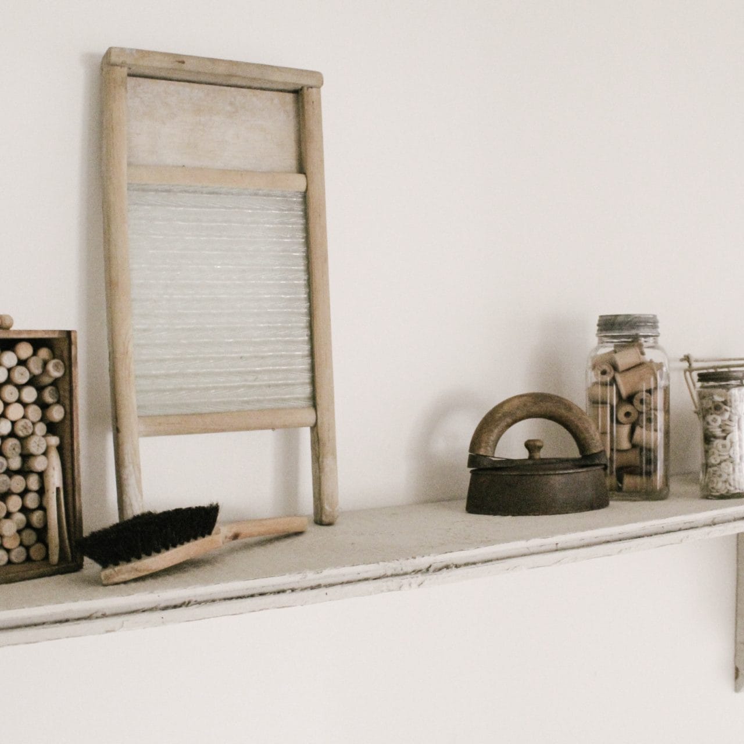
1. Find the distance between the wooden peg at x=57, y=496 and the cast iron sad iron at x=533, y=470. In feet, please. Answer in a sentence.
They're about 1.7 feet apart.
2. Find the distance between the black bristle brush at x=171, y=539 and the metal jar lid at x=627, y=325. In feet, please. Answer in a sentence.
They're about 2.0 feet apart.
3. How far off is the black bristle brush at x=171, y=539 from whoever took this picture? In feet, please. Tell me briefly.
Maybe 3.6 feet.
